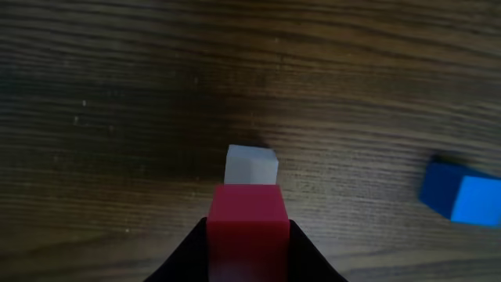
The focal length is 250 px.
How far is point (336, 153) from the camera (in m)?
0.15
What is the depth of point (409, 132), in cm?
15.1
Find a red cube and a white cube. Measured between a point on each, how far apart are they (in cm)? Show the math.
Red cube: pixel (248, 223), depth ≈ 7.9 cm
White cube: pixel (250, 165), depth ≈ 12.9 cm
Offset in the image plane ≈ 1.3 cm
Depth offset = 12.9 - 7.9 = 5.0 cm
Distance = √(offset in the image plane² + depth offset²) = √(1.3² + 5.0²) = 5.2 cm
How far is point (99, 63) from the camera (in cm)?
14.1
